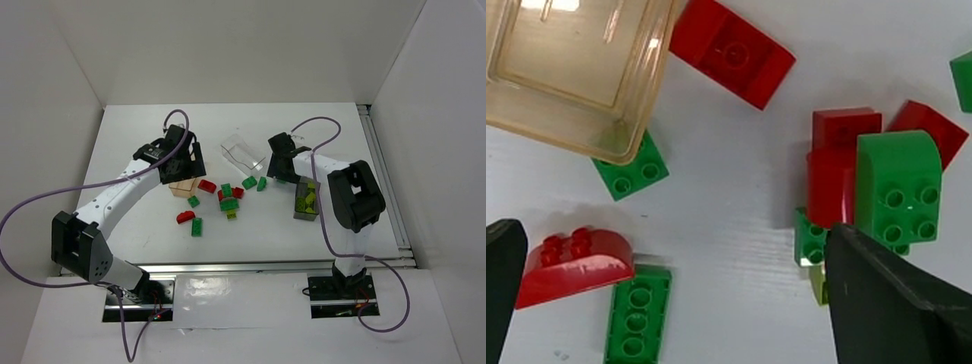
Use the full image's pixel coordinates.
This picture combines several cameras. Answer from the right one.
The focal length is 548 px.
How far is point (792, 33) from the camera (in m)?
0.286
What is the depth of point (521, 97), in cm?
26.5
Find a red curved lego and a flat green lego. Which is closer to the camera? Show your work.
Red curved lego: pixel (576, 260), depth ≈ 27.4 cm
Flat green lego: pixel (637, 316), depth ≈ 31.2 cm
Depths: 27.4 < 31.2
Answer: red curved lego
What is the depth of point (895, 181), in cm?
23.4
